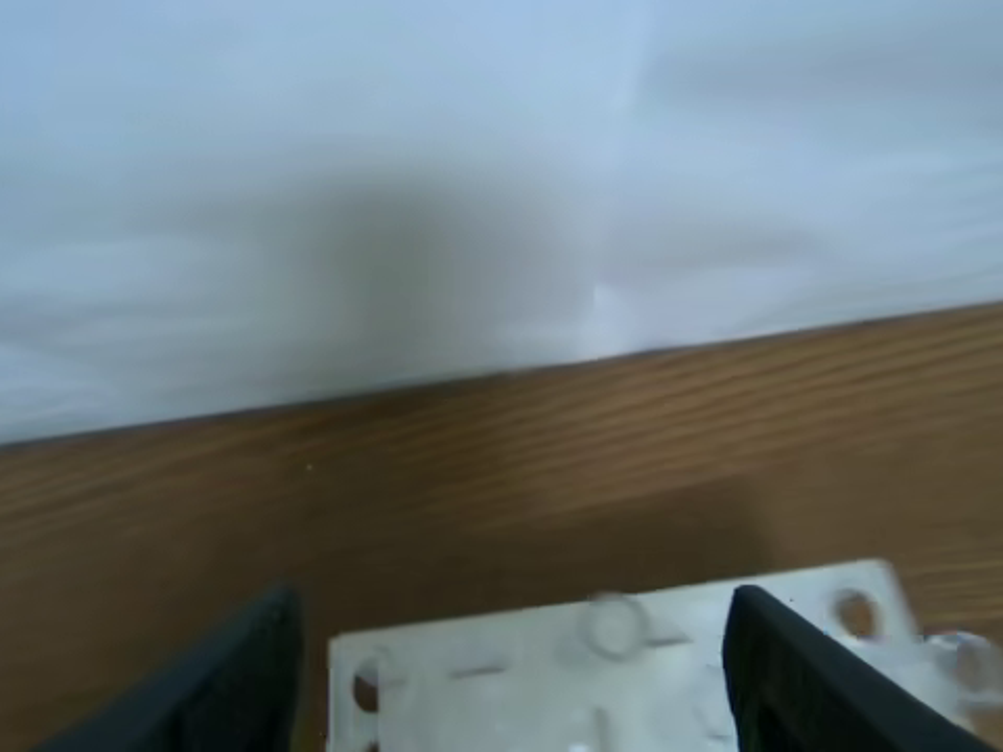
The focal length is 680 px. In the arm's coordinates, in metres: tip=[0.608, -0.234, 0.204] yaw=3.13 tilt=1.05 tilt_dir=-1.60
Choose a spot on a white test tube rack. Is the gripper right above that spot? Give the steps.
White test tube rack: pixel (479, 673)
Spot straight below the gripper: (510, 726)
Gap right in the picture ≈ -0.009 m
Gap up in the picture ≈ 0.013 m
Picture right, in the arm's axes = (cos(yaw), sin(yaw)) = (cos(3.13), sin(3.13)) = (-1.000, 0.012)
Picture up, in the arm's axes = (-sin(yaw), cos(yaw)) = (-0.012, -1.000)
Move = gap right · picture right + gap up · picture up = -0.009 · (-1.000, 0.012) + 0.013 · (-0.012, -1.000) = (0.009, -0.013) m
Goal = tip + move = (0.608, -0.234) + (0.009, -0.013) = (0.617, -0.247) m
Length of the move = √(0.009² + (-0.013)²) = 0.016 m
Lined up (within 0.02 m)? 0.016 < 0.02, so yes
